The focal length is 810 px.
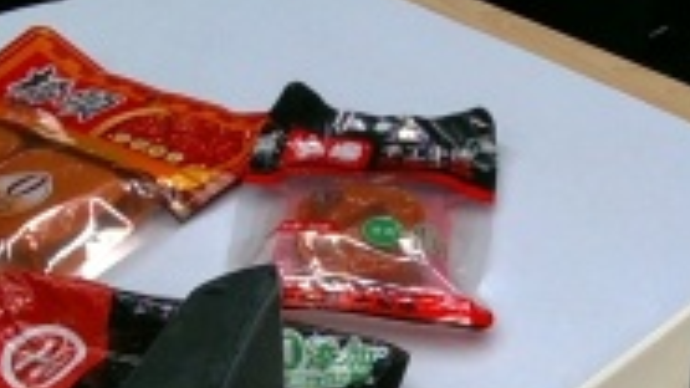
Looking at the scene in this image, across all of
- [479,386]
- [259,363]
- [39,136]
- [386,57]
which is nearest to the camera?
[259,363]

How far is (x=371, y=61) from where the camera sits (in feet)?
1.666

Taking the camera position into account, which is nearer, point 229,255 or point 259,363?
point 259,363

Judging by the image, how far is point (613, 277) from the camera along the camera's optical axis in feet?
1.093

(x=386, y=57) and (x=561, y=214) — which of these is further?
(x=386, y=57)

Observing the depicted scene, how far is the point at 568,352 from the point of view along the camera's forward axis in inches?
11.77

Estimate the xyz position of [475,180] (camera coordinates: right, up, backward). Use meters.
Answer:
(0.062, 0.006, -0.380)

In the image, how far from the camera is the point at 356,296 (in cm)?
30.8

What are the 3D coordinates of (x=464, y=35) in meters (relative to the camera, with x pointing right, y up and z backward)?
(0.079, 0.103, -0.537)

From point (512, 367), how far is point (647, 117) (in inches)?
8.33

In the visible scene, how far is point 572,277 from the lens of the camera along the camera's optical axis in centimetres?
33.4

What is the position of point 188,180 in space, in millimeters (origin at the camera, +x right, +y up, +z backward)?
(-71, 5, -385)

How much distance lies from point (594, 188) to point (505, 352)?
0.404ft

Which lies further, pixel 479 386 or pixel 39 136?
pixel 39 136

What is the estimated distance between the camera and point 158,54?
52.0 cm

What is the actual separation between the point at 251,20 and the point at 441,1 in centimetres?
14.5

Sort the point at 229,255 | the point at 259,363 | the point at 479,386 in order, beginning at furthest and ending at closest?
the point at 229,255 > the point at 479,386 > the point at 259,363

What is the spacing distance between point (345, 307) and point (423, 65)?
23.8 centimetres

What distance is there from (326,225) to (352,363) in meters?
0.087

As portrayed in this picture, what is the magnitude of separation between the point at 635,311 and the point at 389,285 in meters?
0.100

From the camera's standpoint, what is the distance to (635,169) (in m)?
0.400

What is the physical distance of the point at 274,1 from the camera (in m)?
0.587

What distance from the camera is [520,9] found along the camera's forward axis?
1.719m
